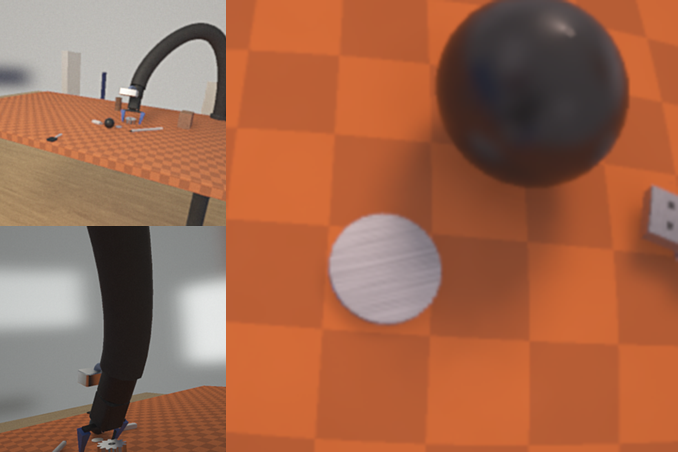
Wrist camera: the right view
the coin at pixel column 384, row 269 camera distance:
4.7 in.
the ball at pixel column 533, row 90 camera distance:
4.0 in.
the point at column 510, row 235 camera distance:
5.1 in.
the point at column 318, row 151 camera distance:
4.9 in.
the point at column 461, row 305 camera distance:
4.8 in.
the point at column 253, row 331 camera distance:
4.3 in.
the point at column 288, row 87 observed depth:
5.1 in.
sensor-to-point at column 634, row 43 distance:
6.3 in.
